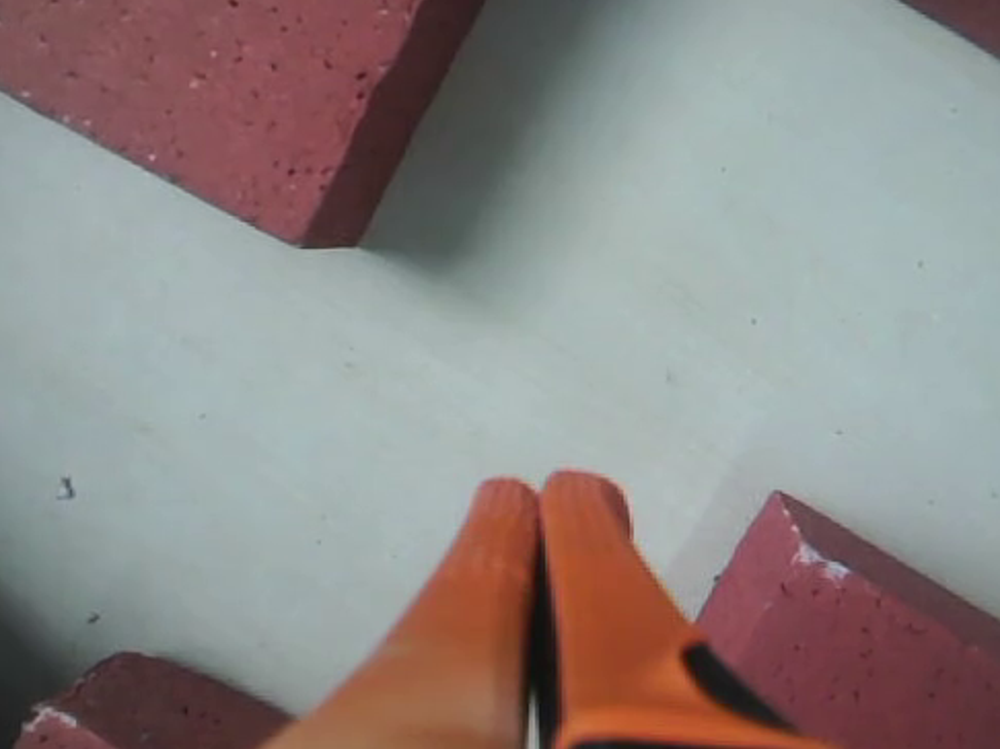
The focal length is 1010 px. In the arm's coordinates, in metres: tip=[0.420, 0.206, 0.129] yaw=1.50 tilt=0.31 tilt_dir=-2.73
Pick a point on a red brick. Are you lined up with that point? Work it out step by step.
Red brick: at (143, 727)
Going straight down, the gripper lands at: (618, 359)
Gap right in the image ≈ -0.107 m
Gap up in the image ≈ -0.085 m
Image right, in the arm's axes = (cos(yaw), sin(yaw)) = (cos(1.50), sin(1.50)) = (0.071, 0.997)
Image up, in the arm's axes = (-sin(yaw), cos(yaw)) = (-0.997, 0.071)
Move = gap right × image right + gap up × image up = -0.107 × (0.071, 0.997) + (-0.085) × (-0.997, 0.071) = (0.077, -0.113) m
Target = tip + move = (0.420, 0.206) + (0.077, -0.113) = (0.497, 0.093) m
Distance to move = √(0.077² + (-0.113)²) = 0.137 m
Lined up (within 0.02 m)? 0.137 ≥ 0.02, so no
